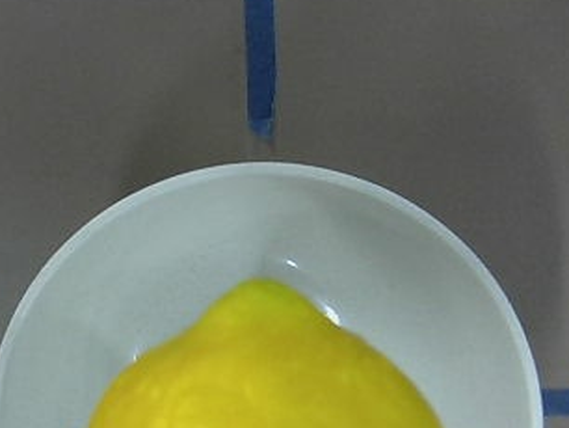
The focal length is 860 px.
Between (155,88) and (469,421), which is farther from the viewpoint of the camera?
(155,88)

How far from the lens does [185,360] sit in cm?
13.9

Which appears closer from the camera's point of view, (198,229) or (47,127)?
(198,229)

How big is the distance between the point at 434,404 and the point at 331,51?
0.120 m

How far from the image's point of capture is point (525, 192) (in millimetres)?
304

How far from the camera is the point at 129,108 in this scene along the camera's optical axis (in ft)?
0.963

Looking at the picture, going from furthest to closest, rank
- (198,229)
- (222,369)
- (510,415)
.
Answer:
(198,229)
(510,415)
(222,369)

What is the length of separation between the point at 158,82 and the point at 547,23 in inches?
5.08

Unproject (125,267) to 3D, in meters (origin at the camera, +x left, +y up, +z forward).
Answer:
(0.048, -0.016, 0.261)

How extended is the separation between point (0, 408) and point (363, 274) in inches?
4.72

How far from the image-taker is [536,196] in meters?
0.305

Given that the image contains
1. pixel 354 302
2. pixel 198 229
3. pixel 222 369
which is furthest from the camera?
pixel 354 302

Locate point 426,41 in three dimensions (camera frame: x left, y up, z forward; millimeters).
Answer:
(-46, 57, 298)

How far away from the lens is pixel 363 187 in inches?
8.97

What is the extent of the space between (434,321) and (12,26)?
168 millimetres

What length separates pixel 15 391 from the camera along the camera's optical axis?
0.768 ft

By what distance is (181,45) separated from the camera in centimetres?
29.3

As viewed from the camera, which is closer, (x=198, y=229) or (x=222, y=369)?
(x=222, y=369)

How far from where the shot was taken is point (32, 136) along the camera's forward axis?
29.2 cm

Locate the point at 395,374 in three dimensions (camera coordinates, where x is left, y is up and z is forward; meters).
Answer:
(-0.019, -0.027, 0.149)

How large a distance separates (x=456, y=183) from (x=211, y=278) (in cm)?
8.9

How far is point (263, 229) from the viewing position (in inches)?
10.99

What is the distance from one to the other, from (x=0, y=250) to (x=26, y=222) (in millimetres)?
14
